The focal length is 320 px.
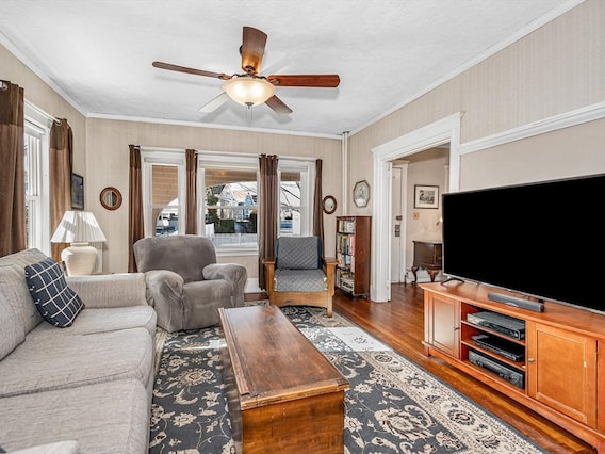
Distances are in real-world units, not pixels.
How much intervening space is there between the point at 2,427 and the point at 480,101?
11.7 ft

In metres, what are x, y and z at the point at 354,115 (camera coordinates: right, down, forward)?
(0.70, -1.52, 4.35)

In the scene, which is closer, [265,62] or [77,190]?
[265,62]

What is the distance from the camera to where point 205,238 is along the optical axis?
3.92 metres

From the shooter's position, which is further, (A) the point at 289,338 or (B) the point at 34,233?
(B) the point at 34,233

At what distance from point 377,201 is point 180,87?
9.35 feet

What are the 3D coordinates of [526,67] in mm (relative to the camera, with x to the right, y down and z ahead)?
(1663, -1184, 2427)

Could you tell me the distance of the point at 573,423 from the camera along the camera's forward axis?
1735 millimetres

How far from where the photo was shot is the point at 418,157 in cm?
557

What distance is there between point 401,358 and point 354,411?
0.91 meters

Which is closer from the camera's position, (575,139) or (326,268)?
(575,139)

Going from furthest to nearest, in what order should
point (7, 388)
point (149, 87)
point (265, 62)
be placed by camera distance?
1. point (149, 87)
2. point (265, 62)
3. point (7, 388)

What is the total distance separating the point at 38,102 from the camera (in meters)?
2.95

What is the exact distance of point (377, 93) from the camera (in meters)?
3.60

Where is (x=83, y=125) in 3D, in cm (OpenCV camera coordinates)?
(-289, -134, 406)

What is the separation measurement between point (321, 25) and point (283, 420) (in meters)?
2.50

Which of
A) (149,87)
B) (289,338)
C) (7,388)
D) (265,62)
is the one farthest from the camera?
(149,87)

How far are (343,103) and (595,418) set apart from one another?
3.48 m

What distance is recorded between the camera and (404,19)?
2286 millimetres

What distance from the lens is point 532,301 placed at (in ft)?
7.07

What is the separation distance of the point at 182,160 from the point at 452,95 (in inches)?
139

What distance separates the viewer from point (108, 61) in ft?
9.20

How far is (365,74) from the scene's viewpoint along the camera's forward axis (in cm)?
312
